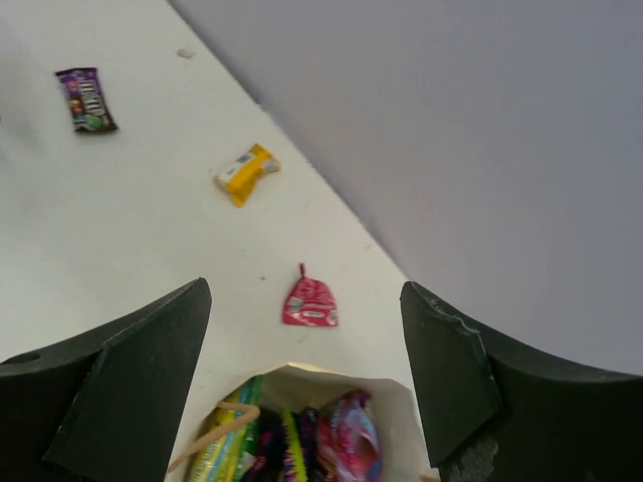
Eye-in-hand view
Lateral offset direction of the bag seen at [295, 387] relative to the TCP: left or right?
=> left
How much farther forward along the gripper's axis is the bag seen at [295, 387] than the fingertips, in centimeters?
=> 5.0 centimeters
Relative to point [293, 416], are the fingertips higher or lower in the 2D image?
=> higher
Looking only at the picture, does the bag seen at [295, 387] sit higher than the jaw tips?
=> no
